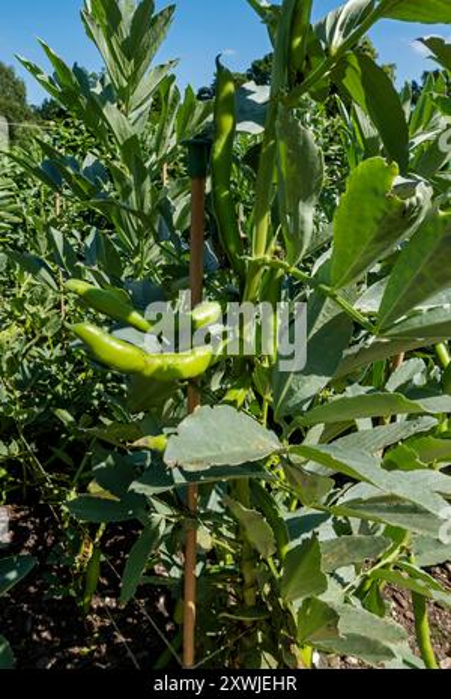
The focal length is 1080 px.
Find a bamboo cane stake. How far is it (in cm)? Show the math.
Pixel: (193, 406)
Endpoints: (188, 663), (202, 176)
Size in the image = sqrt((202 - 188)**2 + (663 - 176)**2) = 487 px
Physical size ~ 52.0 cm
Distance = focal length * physical size / size in the image = 1080 * 52.0 / 487 = 115.3 cm
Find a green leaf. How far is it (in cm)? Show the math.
Pixel: (298, 182)
Endpoints: (292, 110), (299, 260)
Size in the image = sqrt((299 - 292)**2 + (260 - 110)**2) = 150 px
Physical size ~ 13.5 cm
Distance = focal length * physical size / size in the image = 1080 * 13.5 / 150 = 97.2 cm
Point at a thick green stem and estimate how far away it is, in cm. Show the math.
Pixel: (262, 203)
Endpoints: (251, 299), (274, 101)
Size in the image = sqrt((274 - 251)**2 + (299 - 101)**2) = 199 px
Physical size ~ 19.9 cm
Distance = focal length * physical size / size in the image = 1080 * 19.9 / 199 = 108.0 cm
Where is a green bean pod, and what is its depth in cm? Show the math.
Pixel: (226, 167)
Endpoints: (218, 59), (238, 272)
Size in the image = sqrt((238 - 218)**2 + (272 - 59)**2) = 214 px
Physical size ~ 21.6 cm
Distance = focal length * physical size / size in the image = 1080 * 21.6 / 214 = 109.0 cm
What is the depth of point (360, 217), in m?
0.924
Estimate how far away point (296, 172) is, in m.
0.963
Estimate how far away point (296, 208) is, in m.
0.989
